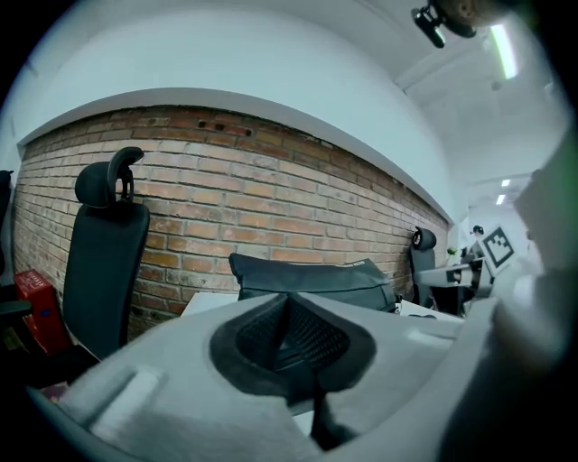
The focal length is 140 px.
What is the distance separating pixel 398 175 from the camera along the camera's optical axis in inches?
26.84

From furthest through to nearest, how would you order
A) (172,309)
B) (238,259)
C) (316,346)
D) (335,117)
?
(335,117) → (172,309) → (238,259) → (316,346)

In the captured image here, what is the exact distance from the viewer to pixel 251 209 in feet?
1.561

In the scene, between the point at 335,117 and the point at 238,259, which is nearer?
the point at 238,259

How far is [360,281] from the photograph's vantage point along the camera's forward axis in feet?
0.698

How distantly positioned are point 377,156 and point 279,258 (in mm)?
681

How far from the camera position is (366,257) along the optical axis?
673 millimetres

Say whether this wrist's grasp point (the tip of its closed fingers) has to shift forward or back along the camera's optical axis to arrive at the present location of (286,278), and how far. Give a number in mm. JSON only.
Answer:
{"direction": "forward", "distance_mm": 56}

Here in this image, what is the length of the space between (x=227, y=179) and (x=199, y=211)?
5.91 inches

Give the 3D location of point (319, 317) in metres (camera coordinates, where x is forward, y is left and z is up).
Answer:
(0.073, -0.018, -0.053)

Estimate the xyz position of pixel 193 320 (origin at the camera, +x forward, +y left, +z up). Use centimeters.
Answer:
(6.0, 5.5, -5.3)

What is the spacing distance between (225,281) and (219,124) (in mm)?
605

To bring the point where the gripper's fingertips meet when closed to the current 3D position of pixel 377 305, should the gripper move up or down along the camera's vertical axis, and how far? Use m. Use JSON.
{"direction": "down", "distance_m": 0.078}

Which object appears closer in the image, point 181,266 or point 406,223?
point 181,266

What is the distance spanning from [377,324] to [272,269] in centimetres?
13.4

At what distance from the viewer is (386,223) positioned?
29.27 inches

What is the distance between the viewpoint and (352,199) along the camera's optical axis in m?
0.641

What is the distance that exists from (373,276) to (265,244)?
1.185 ft

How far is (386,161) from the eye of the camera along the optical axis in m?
0.579

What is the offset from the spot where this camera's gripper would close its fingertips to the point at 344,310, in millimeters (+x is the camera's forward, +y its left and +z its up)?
(-33, -28, 0)

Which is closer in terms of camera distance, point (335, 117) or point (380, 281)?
point (380, 281)

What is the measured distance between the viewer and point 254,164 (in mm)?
479

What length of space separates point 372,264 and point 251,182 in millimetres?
457

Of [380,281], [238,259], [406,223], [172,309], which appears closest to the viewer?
[238,259]

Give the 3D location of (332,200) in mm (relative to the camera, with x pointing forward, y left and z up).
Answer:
(597, -201, 130)

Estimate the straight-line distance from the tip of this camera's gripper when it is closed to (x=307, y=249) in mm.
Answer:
446

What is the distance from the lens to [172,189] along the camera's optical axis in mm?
380
